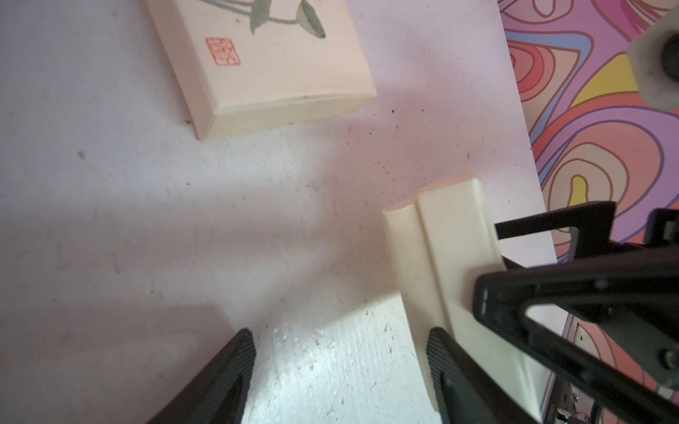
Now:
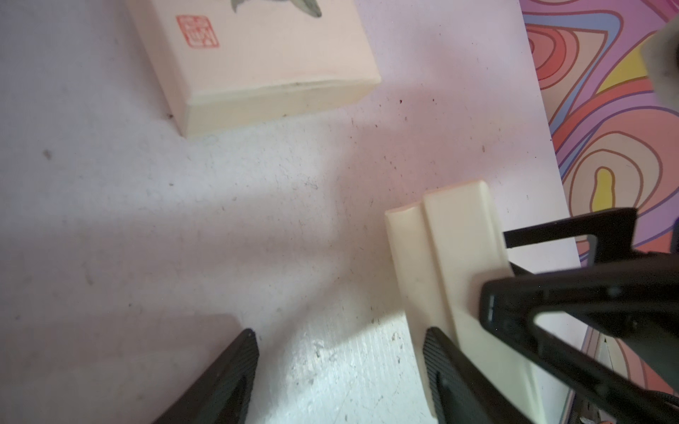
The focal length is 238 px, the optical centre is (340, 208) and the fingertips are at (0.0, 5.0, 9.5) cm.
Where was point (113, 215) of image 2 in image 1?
[137, 210]
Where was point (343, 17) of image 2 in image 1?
[345, 38]
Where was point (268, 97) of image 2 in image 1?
[280, 108]
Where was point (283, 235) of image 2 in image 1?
[287, 232]
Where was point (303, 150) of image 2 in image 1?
[305, 154]
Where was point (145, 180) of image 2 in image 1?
[166, 179]
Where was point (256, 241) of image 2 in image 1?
[263, 237]
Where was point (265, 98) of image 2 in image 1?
[276, 109]
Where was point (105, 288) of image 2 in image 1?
[130, 276]
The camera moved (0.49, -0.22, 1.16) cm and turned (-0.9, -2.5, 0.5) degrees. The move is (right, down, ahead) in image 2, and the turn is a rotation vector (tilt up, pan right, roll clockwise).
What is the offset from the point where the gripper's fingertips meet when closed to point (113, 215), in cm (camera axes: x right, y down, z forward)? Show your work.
In image 1: (137, 210)
Lens distortion: small
With the camera's turn undone = (137, 210) rotated by (0.9, 2.5, -0.5) degrees = (154, 208)
Parallax in x = 154 - 113 = 41 px
Pixels from centre = 154 - 340 = -186 px
Depth = (focal length * move right - pixels from centre * move ahead) / parallax = (238 * 0.49 - (-186) * 1.16) / 41 = (116.62 - (-215.76)) / 41 = 332.38 / 41 = 8.1 cm
Right of the camera = (x - centre x) * depth / focal length = (113 - 340) * 8.1 / 238 = -7.7 cm
Down from the camera = (y - centre y) * depth / focal length = (215 - 208) * 8.1 / 238 = 0.2 cm
Offset = (right, down, depth) - fingertips = (-7.7, 0.2, 8.1) - (0.0, 5.0, 9.5) = (-7.7, -4.8, -1.4) cm
Is that point where the fingertips would close? no
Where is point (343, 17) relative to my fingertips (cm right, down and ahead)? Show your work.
In image 1: (345, 38)
Lens distortion: small
With the camera's turn undone = (345, 38) rotated by (0.9, 2.5, -0.5) degrees = (354, 32)
Parallax in y = 32 - 17 = 15 px
Pixels from centre = 32 - 208 = -176 px
Depth = (focal length * move down - pixels from centre * move ahead) / parallax = (238 * (-0.22) - (-176) * 1.16) / 15 = (-52.36 - (-204.16)) / 15 = 151.8 / 15 = 10.1 cm
Right of the camera: about 0.1 cm
Down from the camera: about -7.6 cm
Offset = (right, down, depth) - fingertips = (0.1, -7.6, 10.1) - (0.0, 5.0, 9.5) = (0.1, -12.6, 0.6) cm
Is that point where the fingertips would close? no
